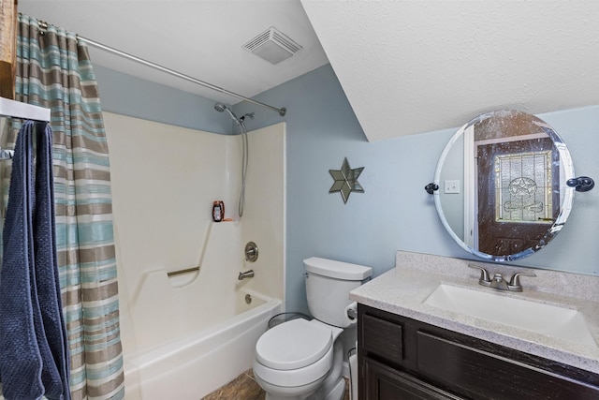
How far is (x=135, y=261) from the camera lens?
1885mm

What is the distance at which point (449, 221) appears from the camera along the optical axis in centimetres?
131

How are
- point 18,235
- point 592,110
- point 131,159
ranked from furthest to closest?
point 131,159 → point 592,110 → point 18,235

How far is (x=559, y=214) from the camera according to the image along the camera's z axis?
3.48 feet

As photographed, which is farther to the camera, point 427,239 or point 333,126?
point 333,126

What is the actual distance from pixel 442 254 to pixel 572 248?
1.57ft

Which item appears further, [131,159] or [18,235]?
[131,159]

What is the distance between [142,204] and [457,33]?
7.06ft

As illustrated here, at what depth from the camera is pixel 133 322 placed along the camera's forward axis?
5.49 ft

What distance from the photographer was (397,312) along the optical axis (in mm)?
965

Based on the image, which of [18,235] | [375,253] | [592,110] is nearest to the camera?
[18,235]

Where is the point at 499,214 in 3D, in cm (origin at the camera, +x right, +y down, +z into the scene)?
(92, 7, 120)

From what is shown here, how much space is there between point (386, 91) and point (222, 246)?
1.76 m

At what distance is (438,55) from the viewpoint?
3.56 ft

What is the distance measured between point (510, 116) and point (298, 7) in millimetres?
1118

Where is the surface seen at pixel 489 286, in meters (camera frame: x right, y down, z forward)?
(0.84, 0.38, 1.15)

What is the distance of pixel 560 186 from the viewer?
1.06 m

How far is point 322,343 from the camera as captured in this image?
4.53 feet

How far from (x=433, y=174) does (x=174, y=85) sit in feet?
6.84

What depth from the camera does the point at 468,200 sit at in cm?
127

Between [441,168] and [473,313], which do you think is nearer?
[473,313]

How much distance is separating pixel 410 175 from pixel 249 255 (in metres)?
1.53

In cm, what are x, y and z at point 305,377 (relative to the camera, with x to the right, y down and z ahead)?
(3, 84, 122)
